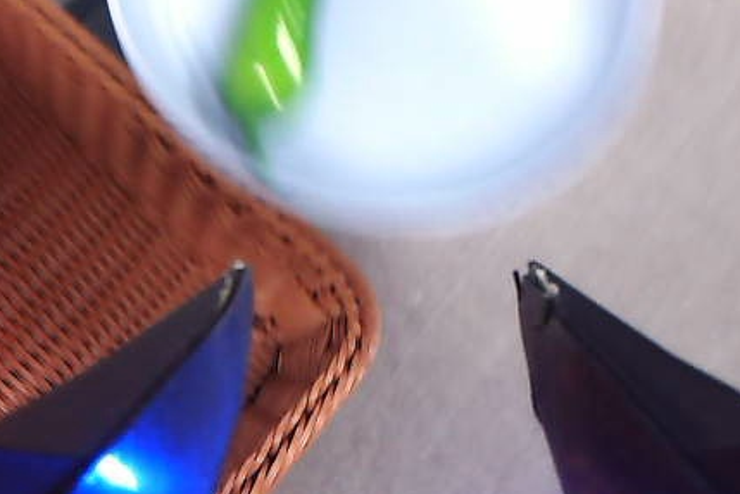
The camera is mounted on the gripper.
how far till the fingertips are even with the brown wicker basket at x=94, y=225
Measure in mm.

approx. 227 mm

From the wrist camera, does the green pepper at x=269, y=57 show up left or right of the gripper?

left

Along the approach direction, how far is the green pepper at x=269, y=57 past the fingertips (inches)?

approx. 5.2 in

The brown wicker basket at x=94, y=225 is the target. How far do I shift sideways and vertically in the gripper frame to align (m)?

0.140 m left; 0.100 m down

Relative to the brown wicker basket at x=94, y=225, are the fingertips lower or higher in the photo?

lower

